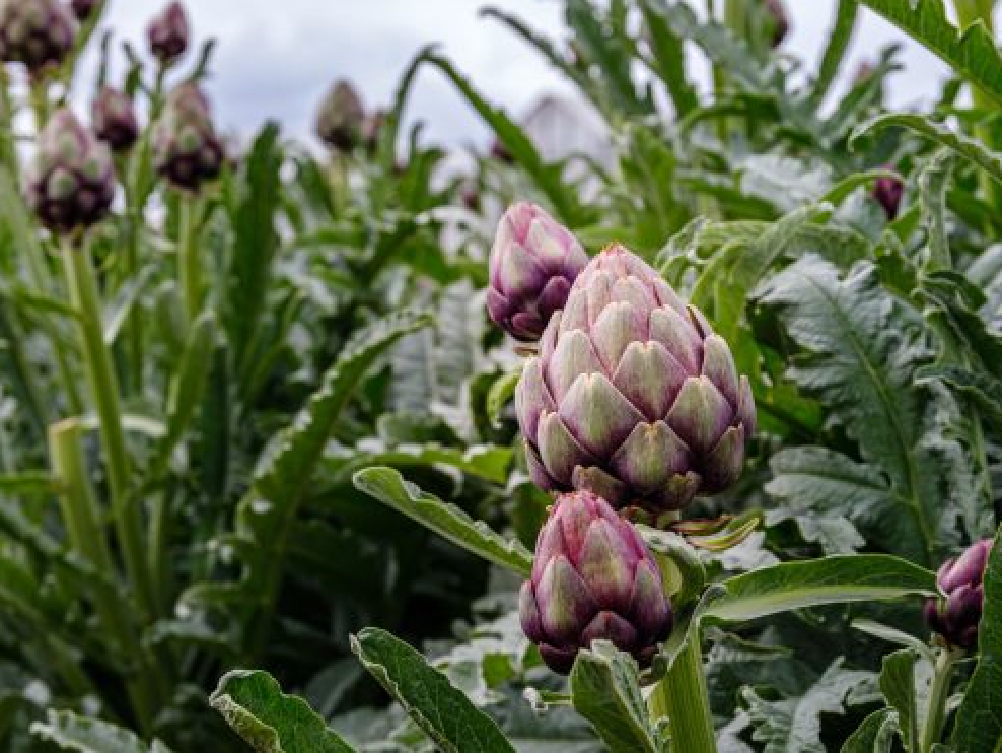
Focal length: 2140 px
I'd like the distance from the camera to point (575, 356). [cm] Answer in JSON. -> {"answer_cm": 87.7}
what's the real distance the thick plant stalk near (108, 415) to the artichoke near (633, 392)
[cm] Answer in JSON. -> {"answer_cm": 98.7}
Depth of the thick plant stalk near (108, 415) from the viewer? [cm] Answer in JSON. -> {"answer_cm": 178.0}
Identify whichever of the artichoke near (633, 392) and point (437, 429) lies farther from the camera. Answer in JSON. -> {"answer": "point (437, 429)"}
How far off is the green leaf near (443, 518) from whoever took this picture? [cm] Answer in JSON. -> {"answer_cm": 90.7}
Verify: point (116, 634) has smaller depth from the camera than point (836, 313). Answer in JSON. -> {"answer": false}
